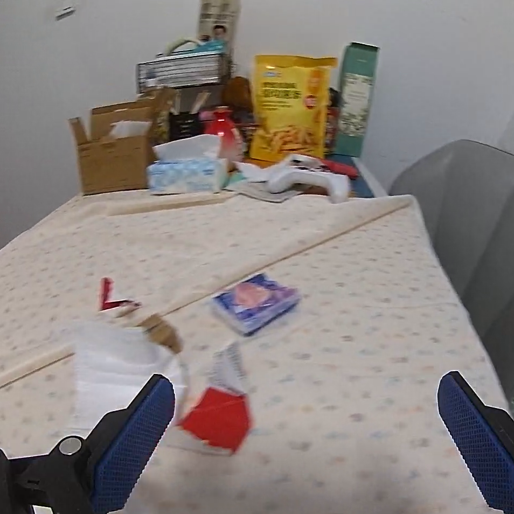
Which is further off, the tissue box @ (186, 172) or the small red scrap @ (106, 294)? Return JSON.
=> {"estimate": "tissue box"}
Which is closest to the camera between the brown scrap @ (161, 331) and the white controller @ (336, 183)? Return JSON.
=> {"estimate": "brown scrap"}
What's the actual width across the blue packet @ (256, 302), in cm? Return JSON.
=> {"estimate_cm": 6.9}
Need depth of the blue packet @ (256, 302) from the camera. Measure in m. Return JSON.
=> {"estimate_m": 0.307}
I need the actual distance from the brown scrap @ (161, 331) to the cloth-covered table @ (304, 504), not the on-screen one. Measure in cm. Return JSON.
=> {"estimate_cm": 17.4}
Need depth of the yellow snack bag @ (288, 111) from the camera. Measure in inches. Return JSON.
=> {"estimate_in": 29.2}
